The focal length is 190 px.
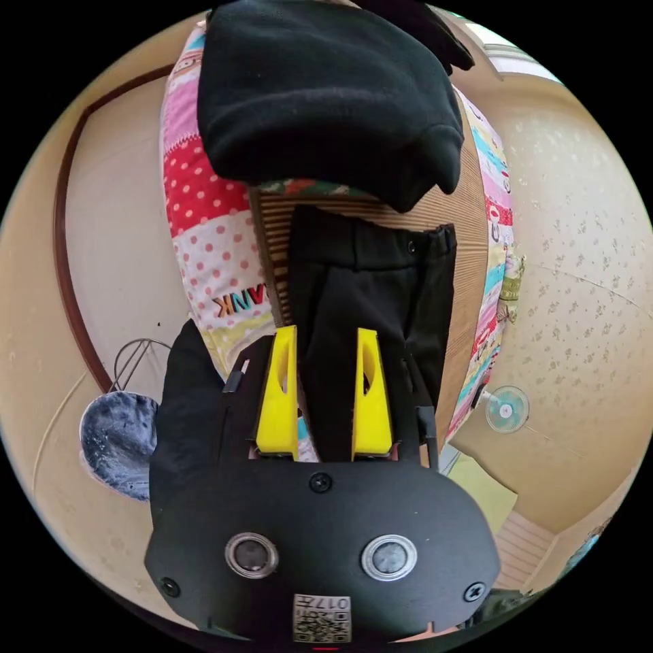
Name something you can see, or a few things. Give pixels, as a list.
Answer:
- patchwork quilt [204,204]
- folded black garment [326,101]

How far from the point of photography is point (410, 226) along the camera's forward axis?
25.2 centimetres

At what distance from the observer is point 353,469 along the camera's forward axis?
0.048 metres

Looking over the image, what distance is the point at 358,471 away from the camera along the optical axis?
0.048 meters

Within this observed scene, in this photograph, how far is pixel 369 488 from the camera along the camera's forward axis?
0.142ft
